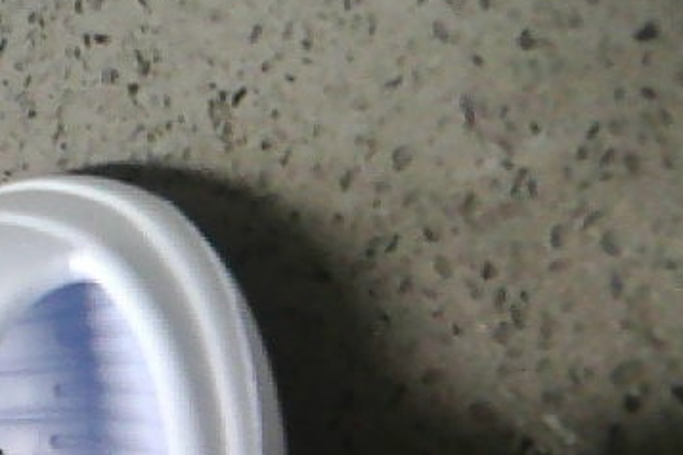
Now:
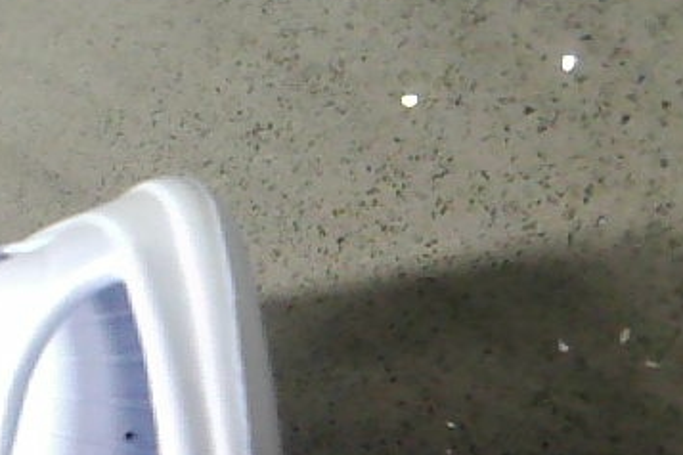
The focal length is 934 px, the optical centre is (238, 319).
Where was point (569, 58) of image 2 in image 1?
out of view
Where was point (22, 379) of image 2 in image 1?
moved
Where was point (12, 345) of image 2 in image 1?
moved
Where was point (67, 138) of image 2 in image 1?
out of view
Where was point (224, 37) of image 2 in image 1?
out of view
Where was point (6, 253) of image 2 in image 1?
moved
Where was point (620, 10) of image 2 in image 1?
out of view
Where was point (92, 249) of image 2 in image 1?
moved
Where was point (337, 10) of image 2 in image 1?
out of view
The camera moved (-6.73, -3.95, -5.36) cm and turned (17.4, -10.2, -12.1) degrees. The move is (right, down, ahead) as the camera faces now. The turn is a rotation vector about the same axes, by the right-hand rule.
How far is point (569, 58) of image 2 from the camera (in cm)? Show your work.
Match in image 1: out of view, so can't triangulate
Depth ≈ 27.1 cm
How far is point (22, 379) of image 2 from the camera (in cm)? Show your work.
Match in image 1: it moved, so can't triangulate
Depth ≈ 11.7 cm
